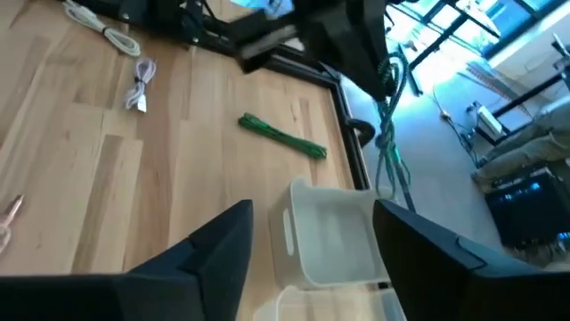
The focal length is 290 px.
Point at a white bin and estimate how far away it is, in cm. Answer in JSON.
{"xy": [323, 240], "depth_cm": 44.6}
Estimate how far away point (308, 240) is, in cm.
43.3
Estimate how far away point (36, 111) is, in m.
0.34
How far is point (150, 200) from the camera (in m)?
0.35
